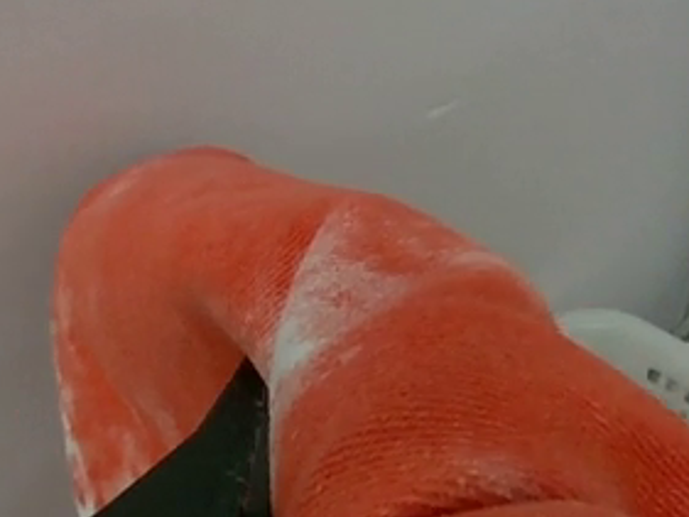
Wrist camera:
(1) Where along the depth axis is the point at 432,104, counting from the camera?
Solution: approximately 36.2 cm
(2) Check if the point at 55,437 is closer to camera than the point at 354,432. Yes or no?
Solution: no
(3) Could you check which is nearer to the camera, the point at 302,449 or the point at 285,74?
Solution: the point at 302,449
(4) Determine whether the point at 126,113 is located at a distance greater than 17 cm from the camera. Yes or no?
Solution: yes
